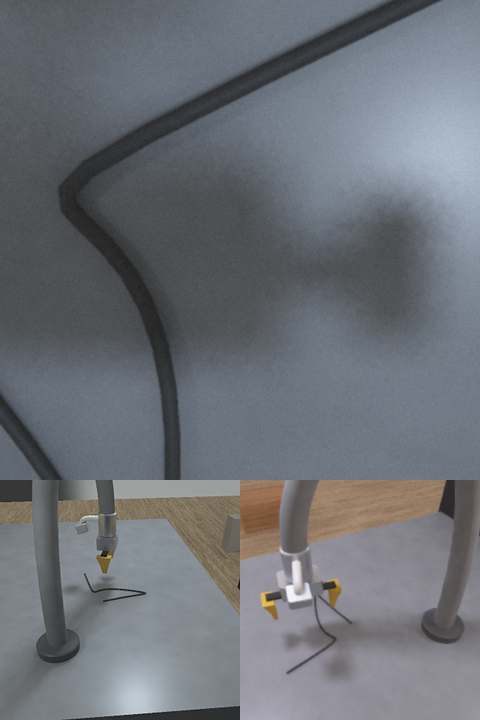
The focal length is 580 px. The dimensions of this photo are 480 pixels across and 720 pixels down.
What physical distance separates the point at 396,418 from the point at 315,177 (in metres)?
0.077

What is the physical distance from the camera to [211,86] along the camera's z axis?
0.490 ft

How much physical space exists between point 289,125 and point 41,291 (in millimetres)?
85

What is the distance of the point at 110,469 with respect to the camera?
0.185 m

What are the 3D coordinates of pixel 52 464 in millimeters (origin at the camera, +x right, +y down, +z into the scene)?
(-59, 71, 187)

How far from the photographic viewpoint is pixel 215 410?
17.5 centimetres

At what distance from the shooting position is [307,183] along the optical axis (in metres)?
0.153

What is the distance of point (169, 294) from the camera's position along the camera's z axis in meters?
0.166

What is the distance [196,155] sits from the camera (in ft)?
0.507

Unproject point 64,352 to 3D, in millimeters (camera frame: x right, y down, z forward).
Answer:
(-52, 33, 175)

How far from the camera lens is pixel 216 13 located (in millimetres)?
145

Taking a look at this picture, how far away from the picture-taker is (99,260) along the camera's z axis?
0.166 meters

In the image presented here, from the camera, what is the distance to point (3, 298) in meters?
0.173

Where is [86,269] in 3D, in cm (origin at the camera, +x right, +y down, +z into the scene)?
(-4.3, 0.8, 16.7)
